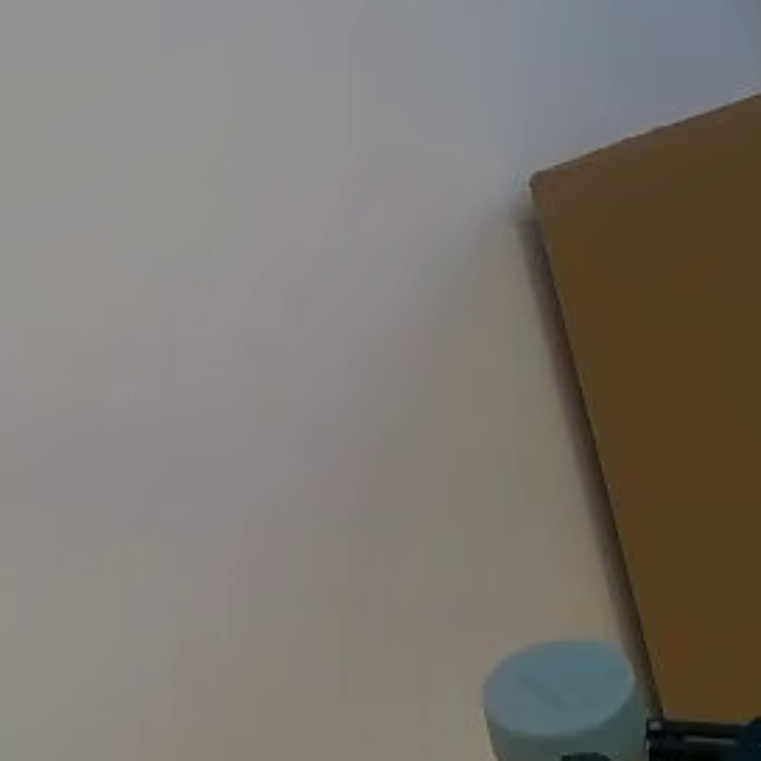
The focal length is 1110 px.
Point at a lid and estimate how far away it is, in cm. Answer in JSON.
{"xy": [569, 698], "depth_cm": 35.5}
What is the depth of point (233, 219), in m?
0.644
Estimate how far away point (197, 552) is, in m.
0.616
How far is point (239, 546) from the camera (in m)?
0.639
